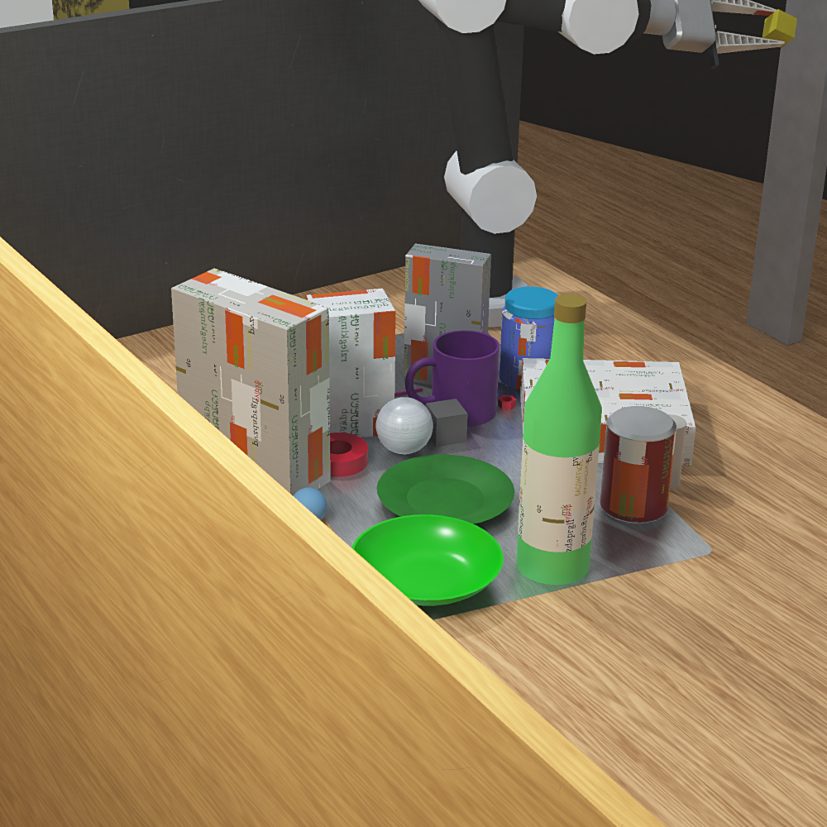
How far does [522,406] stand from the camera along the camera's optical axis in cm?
199.4

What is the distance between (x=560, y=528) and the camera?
65.24 inches

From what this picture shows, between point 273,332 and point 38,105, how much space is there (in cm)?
48.2

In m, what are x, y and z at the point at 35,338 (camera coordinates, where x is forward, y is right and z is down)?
(1.363, -0.311, -0.062)

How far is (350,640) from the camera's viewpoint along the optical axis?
1.006 m

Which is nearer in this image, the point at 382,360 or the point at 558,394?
the point at 558,394

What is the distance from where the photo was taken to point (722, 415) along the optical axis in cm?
201.2

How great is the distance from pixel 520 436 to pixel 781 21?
68.7 centimetres

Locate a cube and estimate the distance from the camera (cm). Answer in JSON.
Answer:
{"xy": [780, 26], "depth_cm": 217.7}

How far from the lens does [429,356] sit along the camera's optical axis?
2.049 m

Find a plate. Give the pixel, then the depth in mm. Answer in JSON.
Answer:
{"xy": [446, 488], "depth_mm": 1844}

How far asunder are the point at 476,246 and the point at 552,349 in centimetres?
60.9

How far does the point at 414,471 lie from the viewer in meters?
1.862

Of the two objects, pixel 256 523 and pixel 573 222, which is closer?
pixel 256 523

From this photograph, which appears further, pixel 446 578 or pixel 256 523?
pixel 446 578

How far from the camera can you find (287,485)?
1.801 metres

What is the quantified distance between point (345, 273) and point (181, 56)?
0.420 meters

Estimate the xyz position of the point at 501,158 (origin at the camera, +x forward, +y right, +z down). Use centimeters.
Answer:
(212.5, 11.3, -32.7)

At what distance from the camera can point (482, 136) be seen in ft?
6.893
